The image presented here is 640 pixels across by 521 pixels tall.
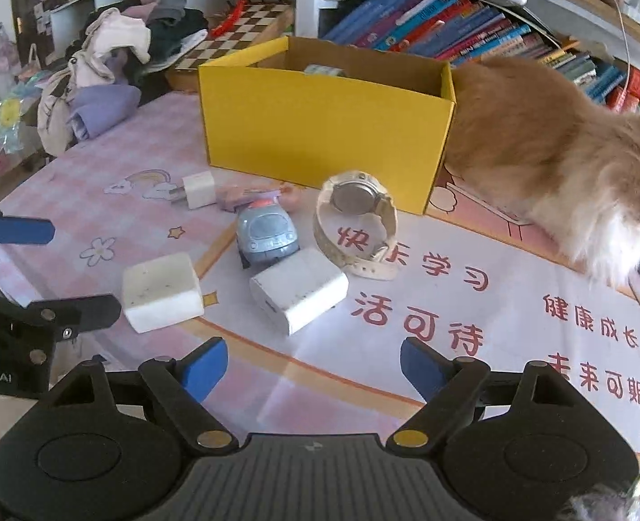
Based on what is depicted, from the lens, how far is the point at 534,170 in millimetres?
309

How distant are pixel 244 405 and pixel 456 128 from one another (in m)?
0.369

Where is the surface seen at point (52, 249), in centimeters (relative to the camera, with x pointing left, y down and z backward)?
(26.3, -1.1, -25.2)

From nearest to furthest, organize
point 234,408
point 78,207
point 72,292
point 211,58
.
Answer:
point 234,408
point 72,292
point 78,207
point 211,58

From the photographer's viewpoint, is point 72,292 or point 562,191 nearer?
point 72,292

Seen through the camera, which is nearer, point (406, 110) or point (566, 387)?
point (566, 387)

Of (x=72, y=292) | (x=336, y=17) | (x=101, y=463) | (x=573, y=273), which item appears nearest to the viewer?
(x=101, y=463)

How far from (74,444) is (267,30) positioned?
692 mm

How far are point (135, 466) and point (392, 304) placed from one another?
21.2 centimetres

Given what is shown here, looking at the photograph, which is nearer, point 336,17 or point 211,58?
point 211,58

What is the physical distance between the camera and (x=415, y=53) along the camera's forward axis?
1.840 feet

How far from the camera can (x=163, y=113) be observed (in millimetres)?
470

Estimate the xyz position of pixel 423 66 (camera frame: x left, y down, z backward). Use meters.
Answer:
(-0.140, -0.259, -0.380)

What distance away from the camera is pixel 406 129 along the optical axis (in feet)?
0.836

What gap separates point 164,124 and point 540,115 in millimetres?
513

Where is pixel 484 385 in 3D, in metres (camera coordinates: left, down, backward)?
(-0.044, 0.033, -0.077)

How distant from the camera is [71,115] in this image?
407mm

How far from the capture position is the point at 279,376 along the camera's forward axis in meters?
0.195

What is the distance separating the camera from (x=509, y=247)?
293 mm

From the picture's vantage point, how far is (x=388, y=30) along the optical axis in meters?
0.553

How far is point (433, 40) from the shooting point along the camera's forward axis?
1.738 ft

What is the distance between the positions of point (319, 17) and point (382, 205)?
50.4 cm

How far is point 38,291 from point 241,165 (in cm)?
24.2
